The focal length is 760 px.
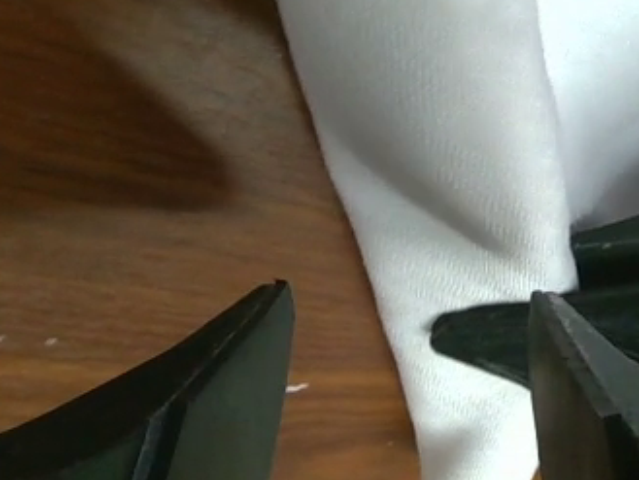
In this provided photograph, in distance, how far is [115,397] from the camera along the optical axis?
0.320ft

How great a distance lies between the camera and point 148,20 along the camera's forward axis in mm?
126

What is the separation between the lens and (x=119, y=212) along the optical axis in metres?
0.15

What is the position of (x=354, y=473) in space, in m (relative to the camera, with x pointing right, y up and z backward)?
(0.013, -0.083, -0.278)

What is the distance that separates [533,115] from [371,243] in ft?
0.17

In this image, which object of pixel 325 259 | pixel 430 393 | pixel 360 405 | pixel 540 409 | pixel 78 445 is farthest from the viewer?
pixel 360 405

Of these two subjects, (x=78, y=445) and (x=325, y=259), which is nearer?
(x=78, y=445)

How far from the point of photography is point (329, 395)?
233 mm

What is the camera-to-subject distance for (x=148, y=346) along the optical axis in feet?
0.61

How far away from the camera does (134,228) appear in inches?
6.21

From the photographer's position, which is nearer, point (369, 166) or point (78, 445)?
point (78, 445)

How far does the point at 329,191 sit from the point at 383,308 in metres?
0.04

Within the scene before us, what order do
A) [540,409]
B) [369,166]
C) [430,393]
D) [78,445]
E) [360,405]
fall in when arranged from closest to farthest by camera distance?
1. [78,445]
2. [540,409]
3. [369,166]
4. [430,393]
5. [360,405]

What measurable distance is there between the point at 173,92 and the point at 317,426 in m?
0.14

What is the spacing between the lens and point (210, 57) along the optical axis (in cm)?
13.5

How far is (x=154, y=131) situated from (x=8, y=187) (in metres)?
0.03

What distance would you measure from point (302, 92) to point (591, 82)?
73mm

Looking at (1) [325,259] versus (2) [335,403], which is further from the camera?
(2) [335,403]

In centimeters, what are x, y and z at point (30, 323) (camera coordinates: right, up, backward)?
(-5.7, -1.6, -16.6)

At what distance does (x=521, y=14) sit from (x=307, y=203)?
6.6cm

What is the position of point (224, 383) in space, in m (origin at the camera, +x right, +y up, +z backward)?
(-0.012, -0.019, -0.108)

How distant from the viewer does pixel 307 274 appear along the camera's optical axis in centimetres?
18.8

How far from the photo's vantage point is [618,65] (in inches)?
6.77
